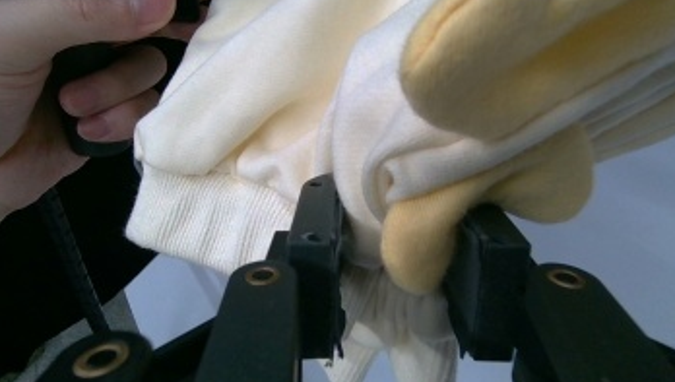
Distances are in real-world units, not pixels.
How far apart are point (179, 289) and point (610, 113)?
1.333 feet

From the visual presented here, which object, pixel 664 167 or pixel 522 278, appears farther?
pixel 664 167

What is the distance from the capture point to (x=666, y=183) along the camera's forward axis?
0.262m

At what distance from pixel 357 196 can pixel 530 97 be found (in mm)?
41

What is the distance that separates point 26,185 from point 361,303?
0.177 m

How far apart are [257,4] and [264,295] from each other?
5.13 inches

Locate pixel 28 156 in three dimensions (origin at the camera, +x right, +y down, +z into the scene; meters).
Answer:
(-0.139, -0.016, 0.191)

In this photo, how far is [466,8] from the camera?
0.061 m

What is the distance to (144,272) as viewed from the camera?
445 millimetres

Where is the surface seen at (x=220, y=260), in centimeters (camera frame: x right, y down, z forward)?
(-3.9, 2.3, 14.2)

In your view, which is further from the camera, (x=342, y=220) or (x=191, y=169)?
(x=191, y=169)

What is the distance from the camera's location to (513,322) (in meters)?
0.075

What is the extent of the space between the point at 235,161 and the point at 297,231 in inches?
2.70

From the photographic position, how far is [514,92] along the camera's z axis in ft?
0.227

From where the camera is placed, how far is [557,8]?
0.200 ft

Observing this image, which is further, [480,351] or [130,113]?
[130,113]

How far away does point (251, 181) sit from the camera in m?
0.142

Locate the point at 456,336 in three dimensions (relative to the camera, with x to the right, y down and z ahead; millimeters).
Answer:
(24, 29, 85)

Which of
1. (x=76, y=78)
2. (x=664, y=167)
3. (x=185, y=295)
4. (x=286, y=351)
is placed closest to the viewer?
(x=286, y=351)

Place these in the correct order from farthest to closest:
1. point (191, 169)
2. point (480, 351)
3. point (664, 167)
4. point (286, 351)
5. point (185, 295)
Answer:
point (185, 295) → point (664, 167) → point (191, 169) → point (480, 351) → point (286, 351)

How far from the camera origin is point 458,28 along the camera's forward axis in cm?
6.2

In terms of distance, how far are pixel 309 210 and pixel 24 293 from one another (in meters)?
1.349

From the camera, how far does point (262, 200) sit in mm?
141
